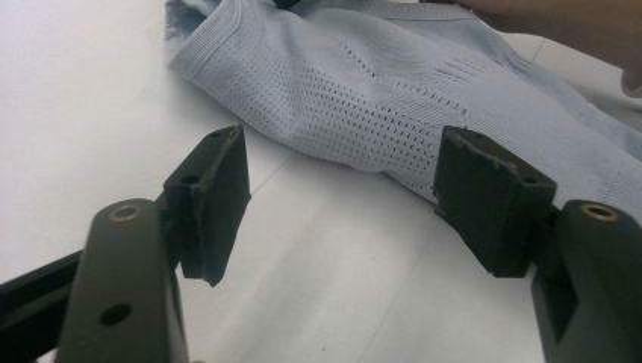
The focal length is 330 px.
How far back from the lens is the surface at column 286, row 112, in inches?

7 inches.

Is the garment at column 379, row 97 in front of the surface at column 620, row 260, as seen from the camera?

No.

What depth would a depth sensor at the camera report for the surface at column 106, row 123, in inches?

7 inches.

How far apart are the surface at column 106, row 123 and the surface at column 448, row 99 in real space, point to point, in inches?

7 inches.

